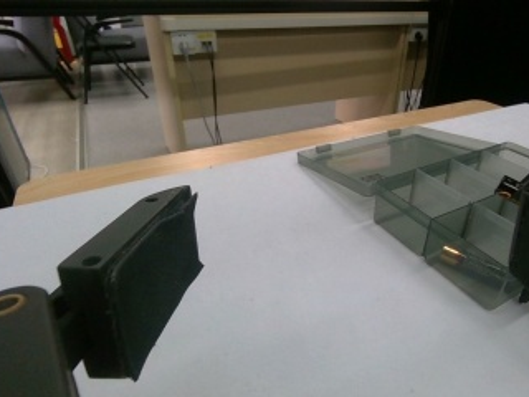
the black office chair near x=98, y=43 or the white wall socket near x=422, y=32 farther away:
black office chair
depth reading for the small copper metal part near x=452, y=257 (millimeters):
263
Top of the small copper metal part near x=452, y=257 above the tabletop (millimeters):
28
